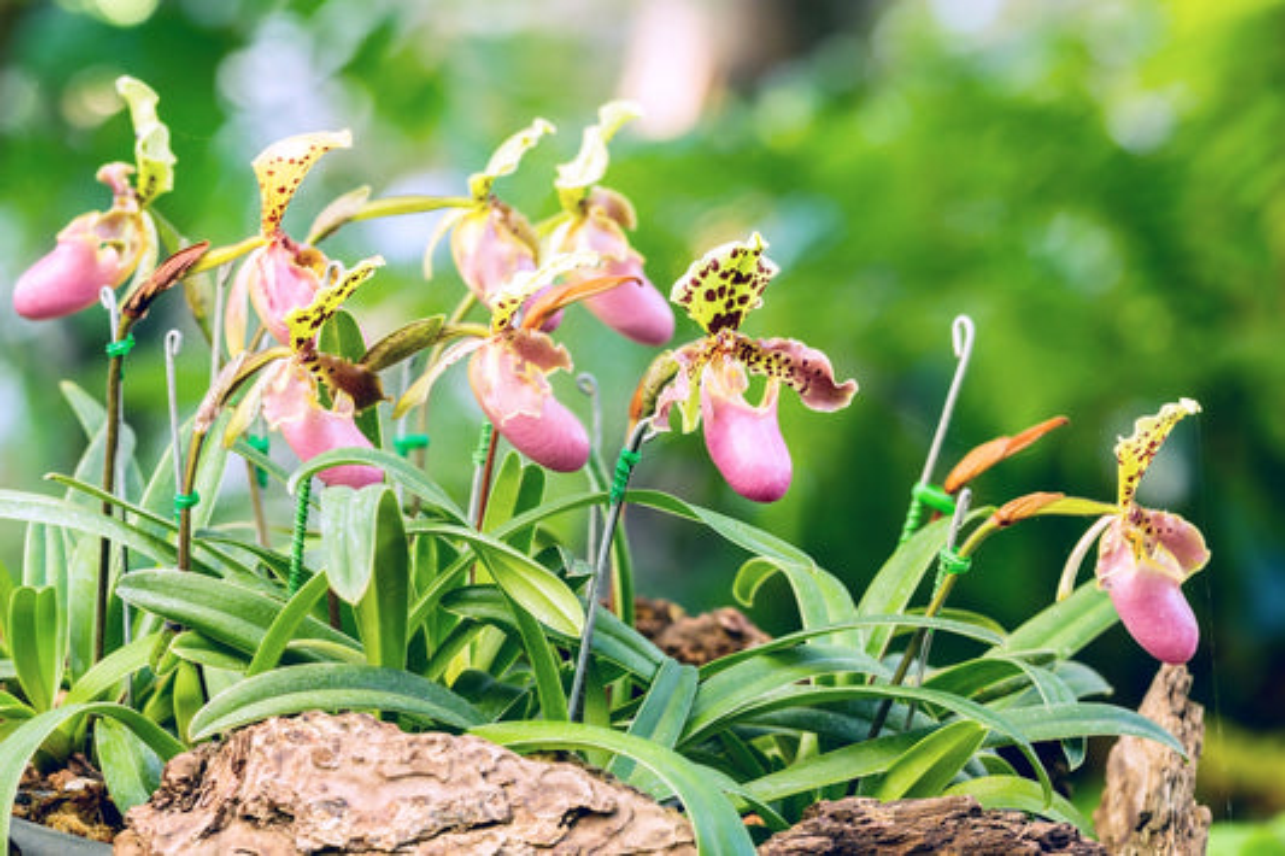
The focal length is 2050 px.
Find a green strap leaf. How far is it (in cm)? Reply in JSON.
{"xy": [331, 698], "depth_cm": 65.8}
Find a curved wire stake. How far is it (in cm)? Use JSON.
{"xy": [603, 558], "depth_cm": 67.2}
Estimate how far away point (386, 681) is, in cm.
67.6
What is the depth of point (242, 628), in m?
0.691
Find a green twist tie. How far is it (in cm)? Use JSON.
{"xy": [300, 536], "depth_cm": 70.4}
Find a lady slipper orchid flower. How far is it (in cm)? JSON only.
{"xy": [731, 365], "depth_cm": 66.8}
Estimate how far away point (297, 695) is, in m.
0.655
